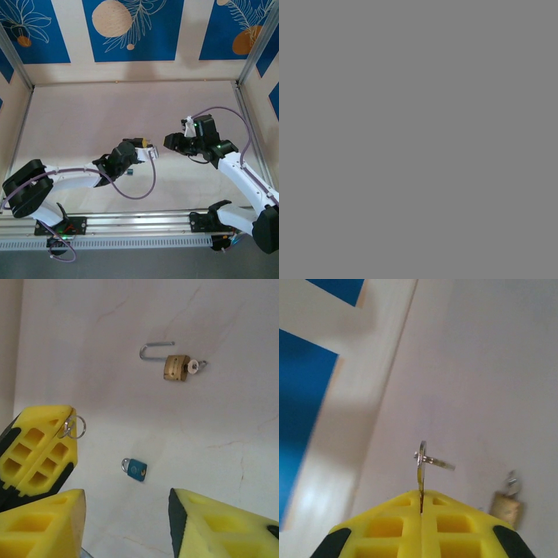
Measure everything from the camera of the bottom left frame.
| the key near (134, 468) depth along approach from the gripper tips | 176 millimeters. |
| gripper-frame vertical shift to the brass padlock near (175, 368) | 5 millimeters up. |
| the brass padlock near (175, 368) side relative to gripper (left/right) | Right. |
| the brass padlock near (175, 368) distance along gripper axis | 196 millimeters. |
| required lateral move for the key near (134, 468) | Right. |
